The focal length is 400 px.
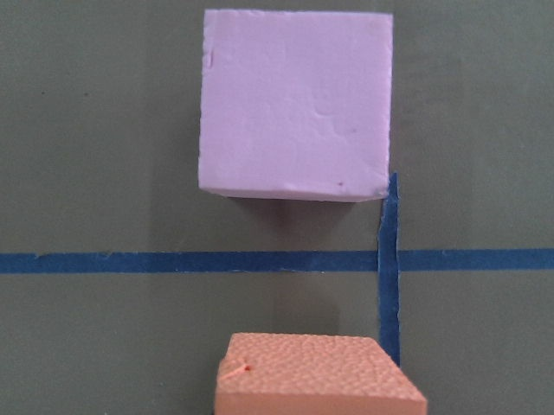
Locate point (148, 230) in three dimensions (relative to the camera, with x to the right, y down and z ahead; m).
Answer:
(-0.061, 0.010, 0.190)

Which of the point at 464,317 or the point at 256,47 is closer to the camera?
the point at 256,47

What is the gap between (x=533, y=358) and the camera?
0.18 metres

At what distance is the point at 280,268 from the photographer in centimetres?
18.8

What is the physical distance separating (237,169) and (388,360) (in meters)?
0.08

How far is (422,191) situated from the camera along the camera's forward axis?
18.8 centimetres

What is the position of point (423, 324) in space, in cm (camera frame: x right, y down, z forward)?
(6.8, 5.3, 18.7)

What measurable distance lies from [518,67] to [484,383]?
148mm

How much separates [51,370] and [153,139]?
0.392ft

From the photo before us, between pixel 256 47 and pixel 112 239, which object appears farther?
pixel 112 239

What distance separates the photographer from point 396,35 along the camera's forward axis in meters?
0.19

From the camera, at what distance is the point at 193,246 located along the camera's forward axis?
0.622ft

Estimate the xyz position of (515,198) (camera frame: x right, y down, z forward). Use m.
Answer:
(0.111, -0.005, 0.187)

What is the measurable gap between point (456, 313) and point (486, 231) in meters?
0.04

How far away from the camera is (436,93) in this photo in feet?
0.62

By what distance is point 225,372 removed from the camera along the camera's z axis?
124mm

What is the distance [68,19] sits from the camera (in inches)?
7.59

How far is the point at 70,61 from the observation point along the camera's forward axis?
7.57 inches

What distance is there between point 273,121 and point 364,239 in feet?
0.27

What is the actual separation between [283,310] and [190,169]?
0.261 feet

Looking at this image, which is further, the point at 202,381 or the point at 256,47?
the point at 202,381
